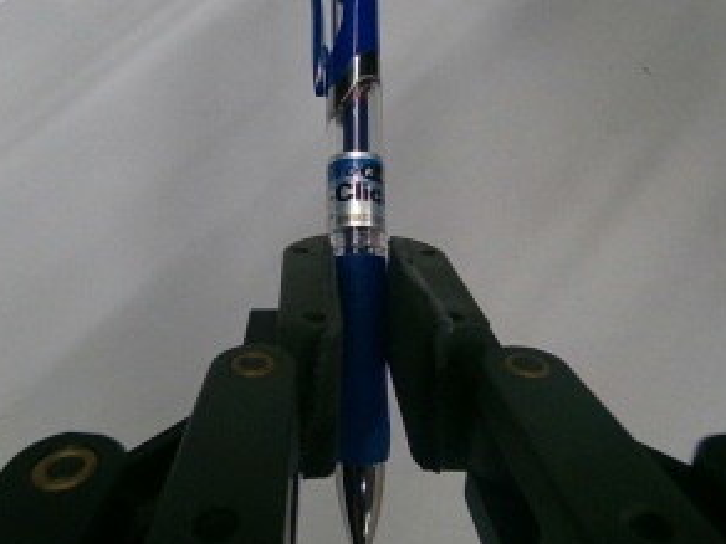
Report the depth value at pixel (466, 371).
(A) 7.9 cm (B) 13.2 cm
(A) 7.9 cm

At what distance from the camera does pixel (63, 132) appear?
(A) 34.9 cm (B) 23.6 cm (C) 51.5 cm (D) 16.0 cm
(D) 16.0 cm

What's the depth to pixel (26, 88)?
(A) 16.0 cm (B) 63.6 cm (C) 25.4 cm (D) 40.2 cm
(A) 16.0 cm

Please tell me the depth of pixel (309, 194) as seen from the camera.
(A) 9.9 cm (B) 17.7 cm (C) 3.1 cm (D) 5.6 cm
(B) 17.7 cm

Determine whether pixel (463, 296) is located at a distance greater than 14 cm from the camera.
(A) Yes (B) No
(B) No

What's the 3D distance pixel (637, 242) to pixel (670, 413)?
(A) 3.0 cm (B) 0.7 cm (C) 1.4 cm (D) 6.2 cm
(D) 6.2 cm

